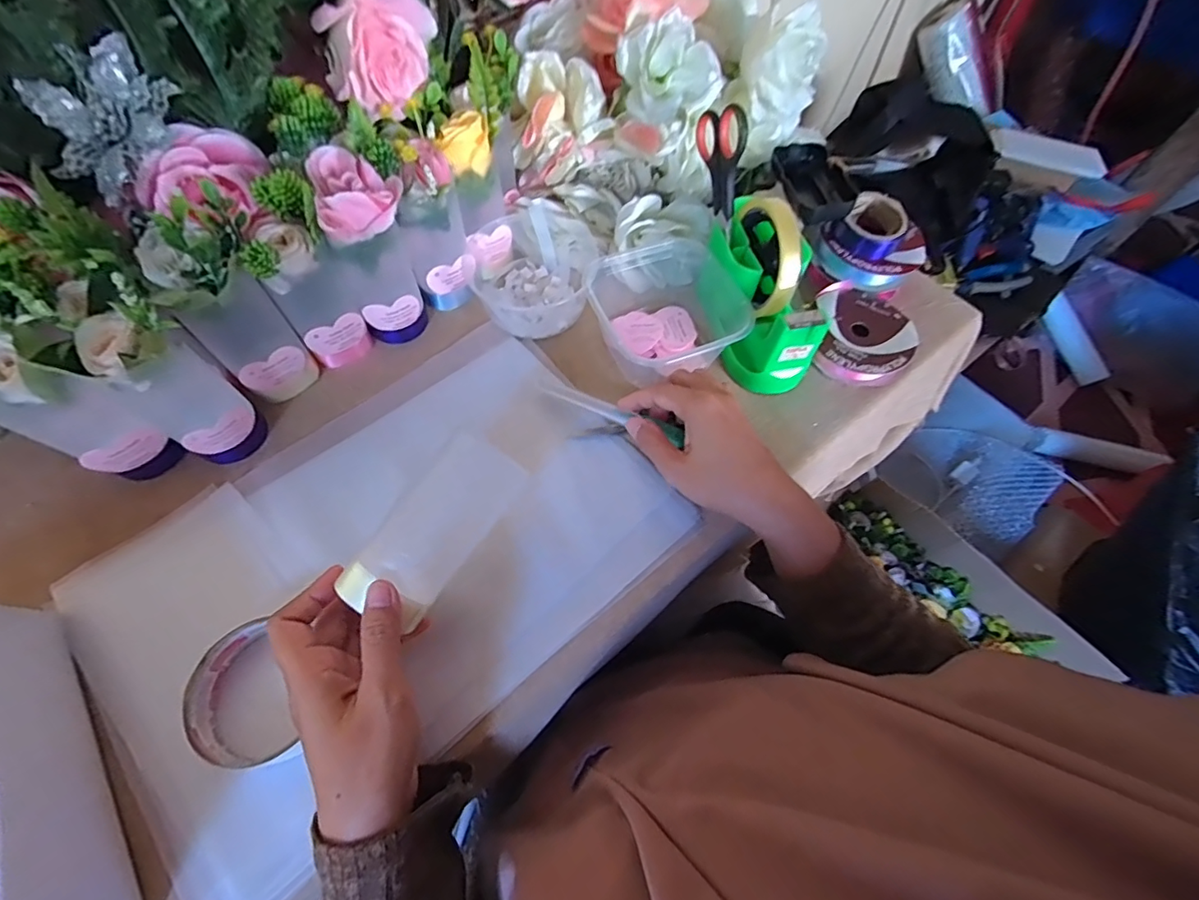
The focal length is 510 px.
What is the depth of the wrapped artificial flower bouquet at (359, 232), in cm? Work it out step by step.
Edges: (341, 147), (388, 343)
Physical size ≈ 15.9 cm
Apparent size = sqrt((388 - 341)^2 + (343 - 147)^2) = 202 px
Depth = focal length * physical size / apparent size = 510 * 15.9 / 202 = 40.1 cm
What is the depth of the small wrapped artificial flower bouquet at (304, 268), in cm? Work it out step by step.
Edges: (262, 175), (339, 368)
Physical size ≈ 15.3 cm
Apparent size = sqrt((339 - 262)^2 + (368 - 175)^2) = 208 px
Depth = focal length * physical size / apparent size = 510 * 15.3 / 208 = 37.5 cm
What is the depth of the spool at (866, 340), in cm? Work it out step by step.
Edges: (821, 344), (919, 343)
Physical size ≈ 8.8 cm
Apparent size = sqrt((919 - 821)^2 + (344 - 343)^2) = 98 px
Depth = focal length * physical size / apparent size = 510 * 8.8 / 98 = 45.8 cm
